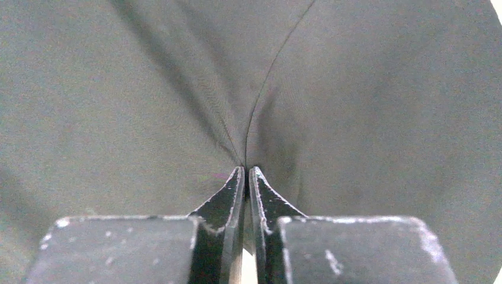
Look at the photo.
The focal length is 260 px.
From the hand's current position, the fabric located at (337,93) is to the right.
